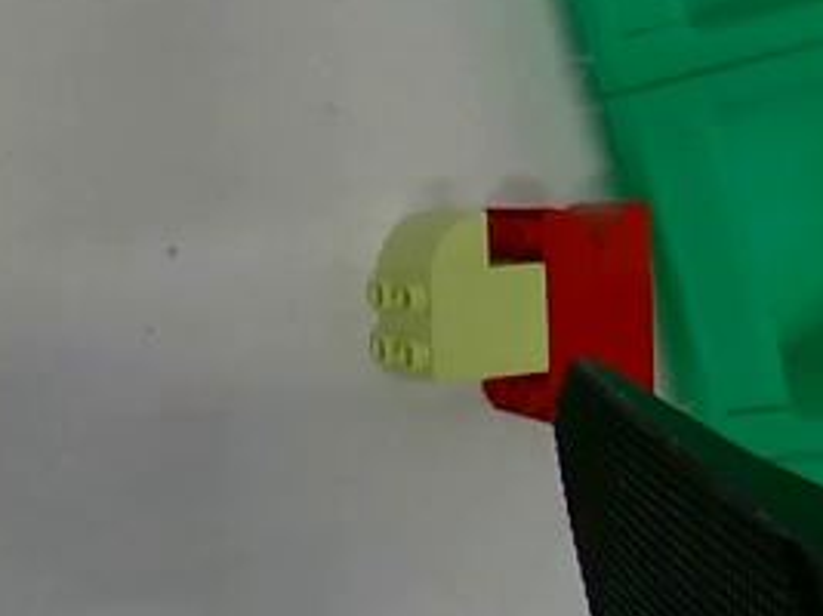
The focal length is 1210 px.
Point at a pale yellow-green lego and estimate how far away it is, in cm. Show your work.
Pixel: (460, 318)
Edges: (371, 295), (544, 295)
Span in the image = 544 - 371 = 173 px
Physical span ~ 5.0 cm
Depth = focal length * physical span / span in the image = 1210 * 5.0 / 173 = 35.0 cm
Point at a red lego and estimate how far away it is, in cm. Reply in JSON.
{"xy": [590, 247], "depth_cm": 35.1}
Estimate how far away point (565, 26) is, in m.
0.388
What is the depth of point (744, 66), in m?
0.340
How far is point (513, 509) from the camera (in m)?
0.383
